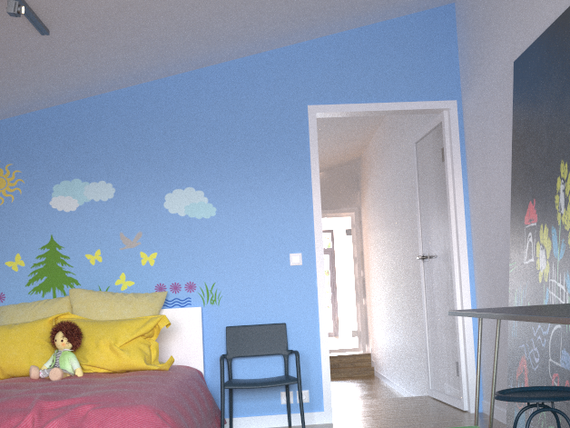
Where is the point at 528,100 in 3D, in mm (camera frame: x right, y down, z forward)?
(1207, -563, 3917)

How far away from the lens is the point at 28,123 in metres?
5.44

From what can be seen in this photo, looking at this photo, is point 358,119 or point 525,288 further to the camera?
point 358,119

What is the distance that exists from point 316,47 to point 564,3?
224cm

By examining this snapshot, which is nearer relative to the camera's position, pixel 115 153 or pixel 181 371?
pixel 181 371

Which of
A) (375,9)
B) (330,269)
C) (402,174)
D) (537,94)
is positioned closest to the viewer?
(537,94)

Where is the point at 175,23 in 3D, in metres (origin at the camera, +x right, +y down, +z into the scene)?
(-0.61, -1.07, 4.58)

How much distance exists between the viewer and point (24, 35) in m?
4.20

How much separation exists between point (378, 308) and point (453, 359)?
4.90 metres

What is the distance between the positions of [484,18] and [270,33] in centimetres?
135

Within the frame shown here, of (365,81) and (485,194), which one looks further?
(365,81)

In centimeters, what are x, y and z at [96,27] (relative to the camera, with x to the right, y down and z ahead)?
(-99, -98, 435)

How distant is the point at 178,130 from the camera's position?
17.9 feet

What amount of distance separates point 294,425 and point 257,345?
1.90ft

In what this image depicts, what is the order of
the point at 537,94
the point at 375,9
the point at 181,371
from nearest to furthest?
1. the point at 537,94
2. the point at 181,371
3. the point at 375,9

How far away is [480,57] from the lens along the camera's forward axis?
498cm

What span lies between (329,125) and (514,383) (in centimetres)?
514

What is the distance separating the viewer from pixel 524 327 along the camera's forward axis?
12.5ft

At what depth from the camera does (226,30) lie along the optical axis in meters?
4.91

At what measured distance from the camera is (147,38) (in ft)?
15.4

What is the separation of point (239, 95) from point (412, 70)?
1.21 m

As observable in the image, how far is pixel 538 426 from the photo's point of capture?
352cm

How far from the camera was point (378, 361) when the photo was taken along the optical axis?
10.7 m
